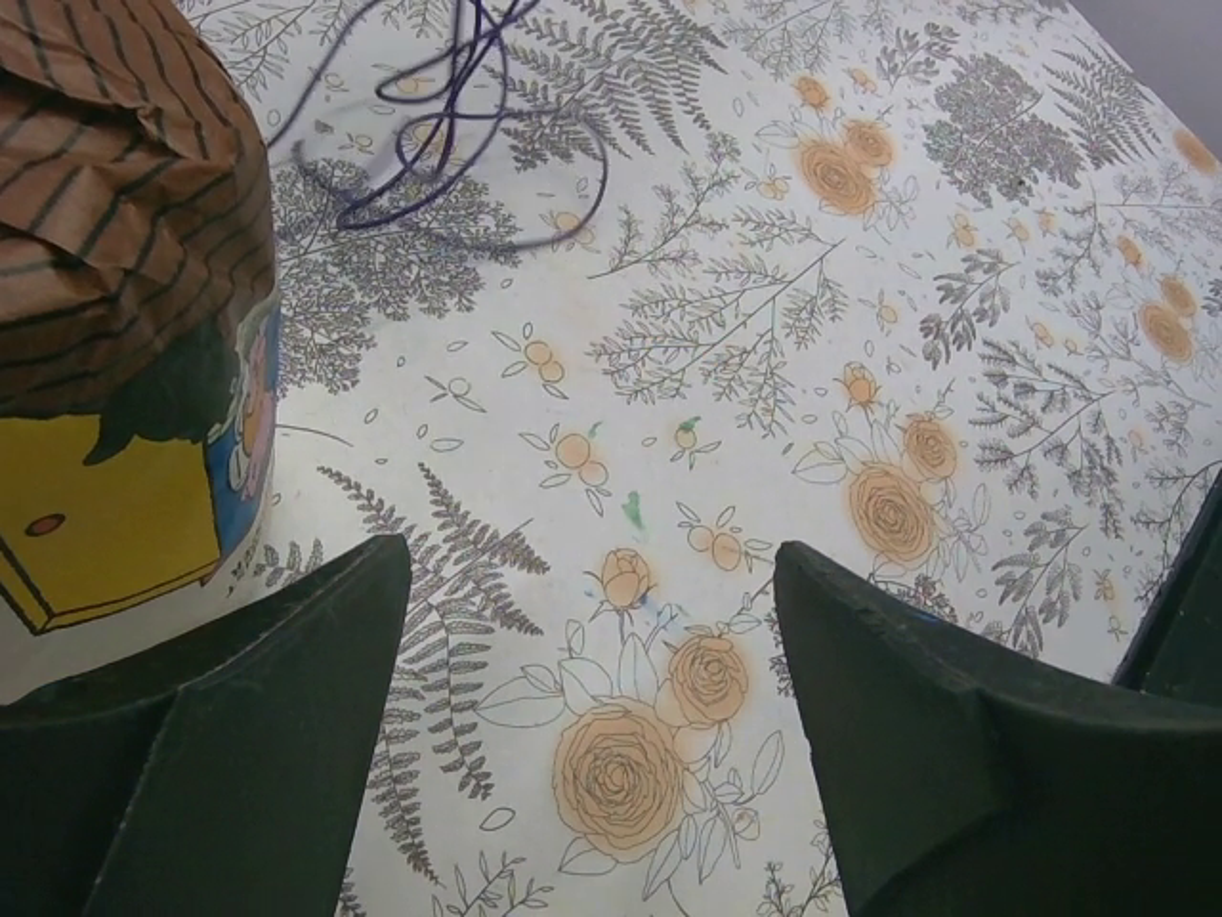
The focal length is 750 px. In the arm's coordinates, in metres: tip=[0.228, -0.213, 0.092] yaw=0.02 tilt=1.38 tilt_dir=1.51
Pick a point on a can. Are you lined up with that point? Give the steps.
Can: at (115, 287)
Going straight down, the gripper lands at: (493, 642)
Gap right in the picture ≈ -0.076 m
Gap up in the picture ≈ 0.000 m
Picture right, in the arm's axes = (cos(yaw), sin(yaw)) = (cos(0.02), sin(0.02)) = (1.000, 0.020)
Picture up, in the arm's axes = (-sin(yaw), cos(yaw)) = (-0.020, 1.000)
Move = gap right * picture right + gap up * picture up = -0.076 * (1.000, 0.020) + 0.000 * (-0.020, 1.000) = (-0.076, -0.002) m
New position = tip + move = (0.228, -0.213) + (-0.076, -0.002) = (0.152, -0.215) m
Distance to move = sqrt((-0.076)^2 + (-0.002)^2) = 0.076 m
Lined up (within 0.02 m)? 0.076 >= 0.02, so no
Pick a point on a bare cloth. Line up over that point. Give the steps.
Bare cloth: at (592, 574)
Going straight down, the gripper lands at: (493, 642)
Gap right in the picture ≈ 0.029 m
Gap up in the picture ≈ 0.024 m
Picture right, in the arm's axes = (cos(yaw), sin(yaw)) = (cos(0.02), sin(0.02)) = (1.000, 0.020)
Picture up, in the arm's axes = (-sin(yaw), cos(yaw)) = (-0.020, 1.000)
Move = gap right * picture right + gap up * picture up = 0.029 * (1.000, 0.020) + 0.024 * (-0.020, 1.000) = (0.029, 0.025) m
New position = tip + move = (0.228, -0.213) + (0.029, 0.025) = (0.257, -0.188) m
Distance to move = sqrt(0.029^2 + 0.025^2) = 0.038 m
Lined up before moving (within 0.02 m)? 0.038 >= 0.02, so no
